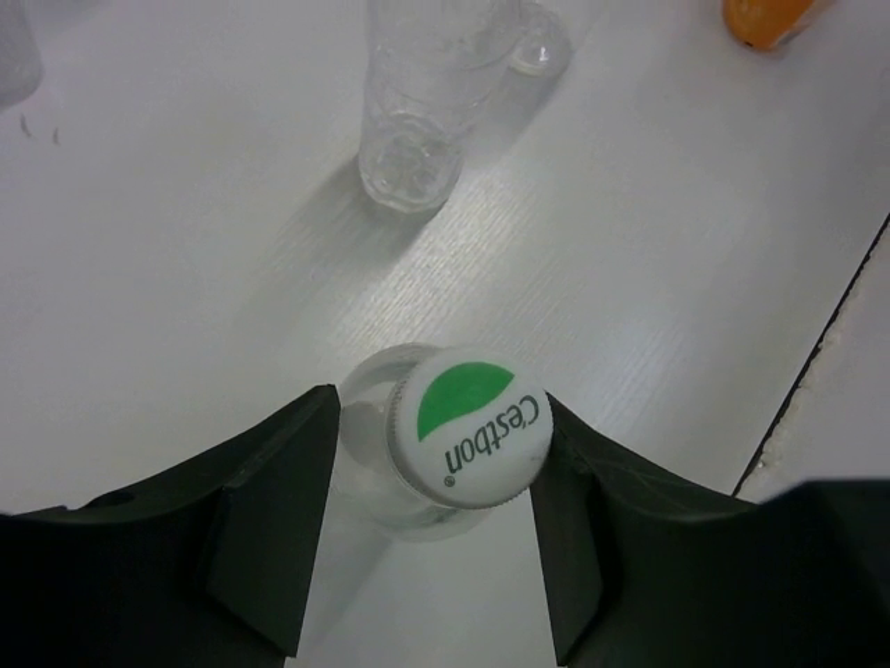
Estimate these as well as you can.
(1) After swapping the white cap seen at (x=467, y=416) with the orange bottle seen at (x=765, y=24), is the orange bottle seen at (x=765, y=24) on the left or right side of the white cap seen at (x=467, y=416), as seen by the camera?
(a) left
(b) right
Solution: (a)
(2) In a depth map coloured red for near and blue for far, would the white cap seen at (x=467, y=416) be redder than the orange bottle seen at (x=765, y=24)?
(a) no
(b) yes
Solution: (b)
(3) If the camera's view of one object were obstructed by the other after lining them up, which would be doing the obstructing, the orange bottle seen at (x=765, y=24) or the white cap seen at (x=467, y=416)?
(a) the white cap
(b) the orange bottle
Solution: (a)
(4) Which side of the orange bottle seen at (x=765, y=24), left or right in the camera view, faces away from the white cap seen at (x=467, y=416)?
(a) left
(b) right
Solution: (b)
